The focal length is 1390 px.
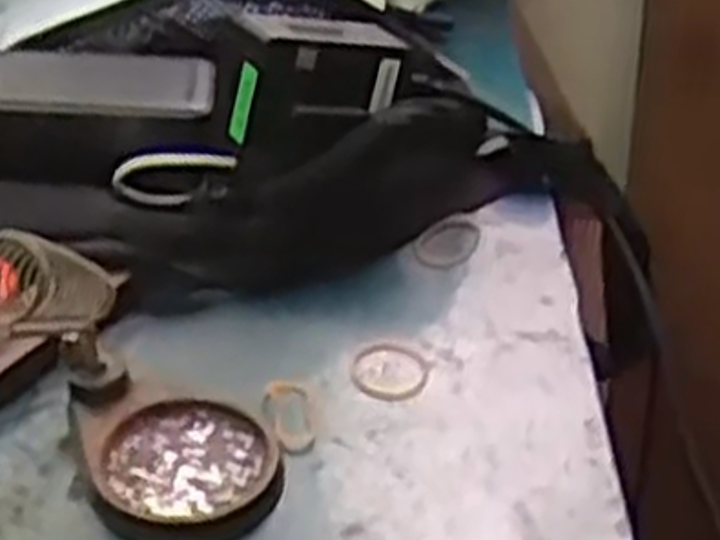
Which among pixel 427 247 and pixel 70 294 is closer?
pixel 70 294

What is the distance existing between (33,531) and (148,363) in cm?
8.7

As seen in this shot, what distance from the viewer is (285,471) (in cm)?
49.7

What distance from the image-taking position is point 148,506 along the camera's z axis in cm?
47.7

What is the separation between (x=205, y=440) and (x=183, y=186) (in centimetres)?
14.0

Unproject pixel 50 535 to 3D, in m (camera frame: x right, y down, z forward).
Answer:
(-0.106, 0.091, 0.472)

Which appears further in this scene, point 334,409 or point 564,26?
point 564,26

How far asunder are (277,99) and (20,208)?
12.1 centimetres

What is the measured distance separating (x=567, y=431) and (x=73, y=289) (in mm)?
185

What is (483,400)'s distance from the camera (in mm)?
528

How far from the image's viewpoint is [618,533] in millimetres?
477

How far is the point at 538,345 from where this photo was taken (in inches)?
21.77

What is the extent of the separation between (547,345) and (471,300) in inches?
1.57

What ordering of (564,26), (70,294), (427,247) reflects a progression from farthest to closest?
(564,26)
(427,247)
(70,294)

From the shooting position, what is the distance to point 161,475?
0.491 meters

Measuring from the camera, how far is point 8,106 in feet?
1.972

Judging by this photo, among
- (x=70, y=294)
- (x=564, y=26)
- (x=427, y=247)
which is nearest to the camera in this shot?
(x=70, y=294)

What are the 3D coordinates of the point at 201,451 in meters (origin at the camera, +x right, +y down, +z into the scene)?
(-0.057, 0.065, 0.499)

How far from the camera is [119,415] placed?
0.507m

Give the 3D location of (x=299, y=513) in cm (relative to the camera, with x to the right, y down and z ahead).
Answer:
(-2.1, 8.4, 48.2)

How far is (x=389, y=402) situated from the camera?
1.727ft

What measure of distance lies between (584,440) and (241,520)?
128 millimetres
